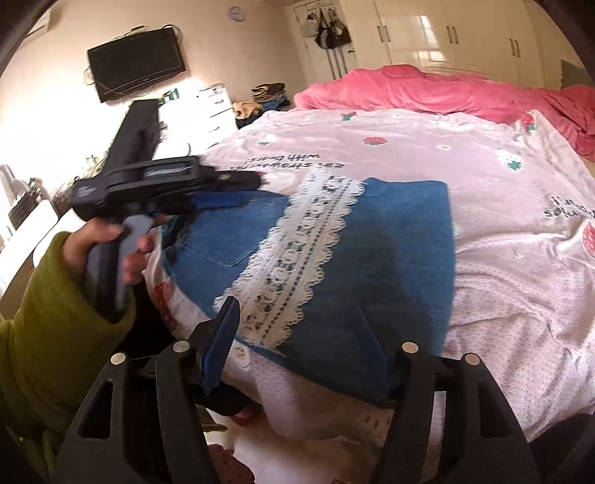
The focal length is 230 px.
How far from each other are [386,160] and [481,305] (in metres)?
0.30

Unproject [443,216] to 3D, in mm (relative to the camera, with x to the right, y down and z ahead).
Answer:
(139, -27, 182)

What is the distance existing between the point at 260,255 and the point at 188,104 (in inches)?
62.71

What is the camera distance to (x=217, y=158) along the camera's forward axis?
0.59m

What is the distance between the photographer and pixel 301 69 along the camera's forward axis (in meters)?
2.74

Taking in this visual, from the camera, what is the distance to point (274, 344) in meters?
0.15

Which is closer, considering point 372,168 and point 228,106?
point 372,168

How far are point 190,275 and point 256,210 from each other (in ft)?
0.36

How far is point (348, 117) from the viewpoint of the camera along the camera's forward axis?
2.003 feet

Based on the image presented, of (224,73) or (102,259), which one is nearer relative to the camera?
(102,259)

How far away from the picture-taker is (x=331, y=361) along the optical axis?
0.443 feet

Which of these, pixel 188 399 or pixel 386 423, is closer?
pixel 188 399

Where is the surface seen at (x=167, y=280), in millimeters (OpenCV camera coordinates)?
(-166, 46, 262)

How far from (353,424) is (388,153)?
41.1 centimetres

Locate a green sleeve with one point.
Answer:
(56,335)

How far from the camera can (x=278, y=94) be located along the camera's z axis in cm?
207.6

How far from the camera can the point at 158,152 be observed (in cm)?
114.6

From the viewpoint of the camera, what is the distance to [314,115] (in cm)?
70.8
